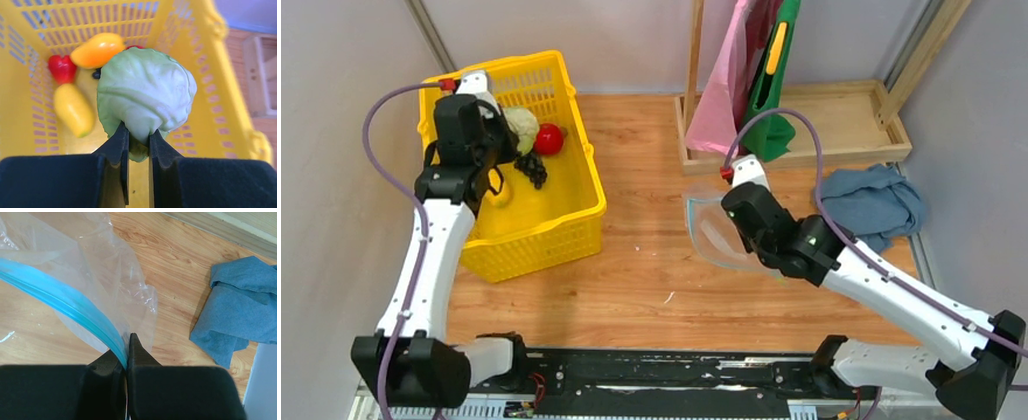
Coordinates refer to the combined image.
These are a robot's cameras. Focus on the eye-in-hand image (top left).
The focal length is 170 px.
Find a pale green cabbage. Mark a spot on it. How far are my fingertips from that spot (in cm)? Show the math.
Where the fingertips would meet: pixel (140, 126), depth ≈ 14.9 cm
Pale green cabbage: pixel (145, 92), depth ≈ 11.7 cm
Forward = object depth − fingertip depth = 11.7 − 14.9 = -3.2 cm
Right of the fingertips ≈ 0.4 cm
Down from the fingertips ≈ -2.7 cm
Total distance = √(forward² + right² + down²) = √((-3.2)² + 0.4² + (-2.7)²) = 4.2 cm
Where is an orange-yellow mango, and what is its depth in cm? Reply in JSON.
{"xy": [97, 49], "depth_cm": 34.5}
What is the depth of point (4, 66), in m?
0.241
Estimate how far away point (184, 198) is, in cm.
3.4
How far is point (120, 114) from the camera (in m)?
0.121
